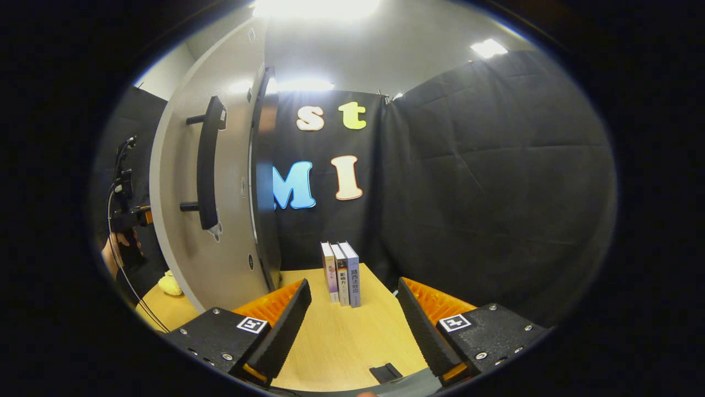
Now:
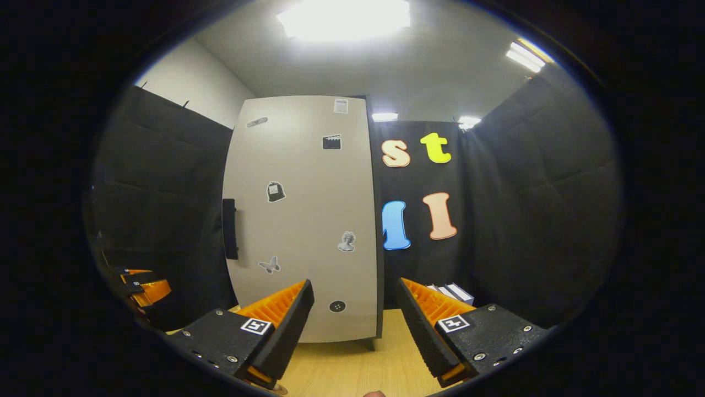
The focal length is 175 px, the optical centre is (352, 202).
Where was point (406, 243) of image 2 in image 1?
[312, 202]
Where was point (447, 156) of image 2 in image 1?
[362, 124]
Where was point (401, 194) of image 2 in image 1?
[310, 155]
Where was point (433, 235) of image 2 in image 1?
[338, 195]
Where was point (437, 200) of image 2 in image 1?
[344, 163]
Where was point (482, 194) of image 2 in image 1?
[391, 160]
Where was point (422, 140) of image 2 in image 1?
[340, 107]
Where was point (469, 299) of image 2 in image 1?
[354, 257]
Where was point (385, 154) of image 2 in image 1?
[300, 118]
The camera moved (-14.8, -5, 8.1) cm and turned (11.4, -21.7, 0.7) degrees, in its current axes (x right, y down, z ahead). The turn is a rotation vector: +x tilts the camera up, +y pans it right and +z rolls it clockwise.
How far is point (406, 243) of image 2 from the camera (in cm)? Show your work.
Match in image 1: (312, 202)
Lens distortion: too large to triangulate
Depth by eye ≈ 90.1 cm
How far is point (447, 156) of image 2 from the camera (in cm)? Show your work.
Match in image 1: (362, 124)
Lens distortion: too large to triangulate
Depth by eye ≈ 102.0 cm
